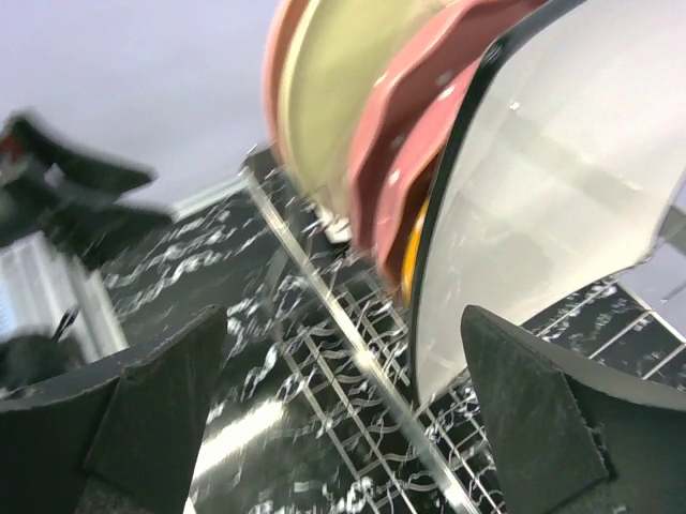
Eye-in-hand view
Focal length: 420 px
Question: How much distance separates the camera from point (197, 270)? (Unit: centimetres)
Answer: 69.7 cm.

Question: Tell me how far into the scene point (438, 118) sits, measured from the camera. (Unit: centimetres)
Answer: 18.5 cm.

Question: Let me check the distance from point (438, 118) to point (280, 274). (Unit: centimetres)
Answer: 53.4 cm.

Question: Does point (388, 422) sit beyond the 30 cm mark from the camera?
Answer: Yes.

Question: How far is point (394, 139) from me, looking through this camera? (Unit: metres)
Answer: 0.210 m.

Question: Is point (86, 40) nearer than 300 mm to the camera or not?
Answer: No.

